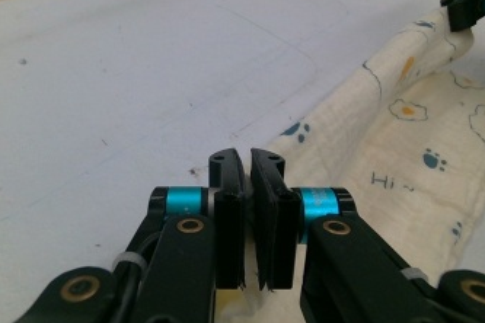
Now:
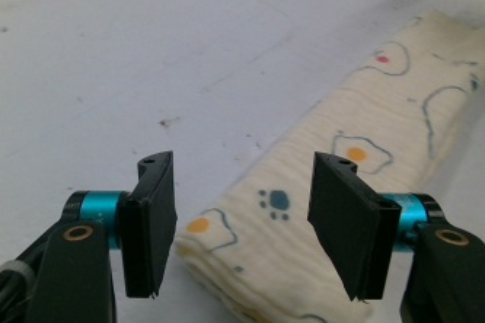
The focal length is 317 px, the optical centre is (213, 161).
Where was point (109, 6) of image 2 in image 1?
[131, 40]
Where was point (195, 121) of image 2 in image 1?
hidden
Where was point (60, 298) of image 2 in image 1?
on the gripper
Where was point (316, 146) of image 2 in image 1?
hidden
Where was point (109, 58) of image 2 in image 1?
[134, 97]
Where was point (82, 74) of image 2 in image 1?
[106, 114]
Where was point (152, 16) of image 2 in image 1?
[175, 53]
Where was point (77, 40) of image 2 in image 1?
[100, 75]
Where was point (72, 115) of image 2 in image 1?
[97, 160]
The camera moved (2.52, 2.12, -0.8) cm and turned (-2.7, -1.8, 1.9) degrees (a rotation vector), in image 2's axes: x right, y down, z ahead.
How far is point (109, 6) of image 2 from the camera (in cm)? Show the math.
Same point in image 1: (131, 40)
Lens distortion: small
Without the rotation = (131, 40) rotated by (2.7, 1.8, -1.9) degrees = (136, 26)
Shift in x = 136 - 109 = 27 px
Pixels from centre = 136 - 213 = -77 px
Depth = (focal length × move right - pixels from centre × move ahead) / shift = (317 × 2.52 - (-77) × (-0.8)) / 27 = (798.84 - 61.6) / 27 = 737.24 / 27 = 27.3 cm
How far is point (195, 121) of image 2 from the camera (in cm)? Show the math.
Same point in image 1: hidden, so can't triangulate
Depth ≈ 19.9 cm
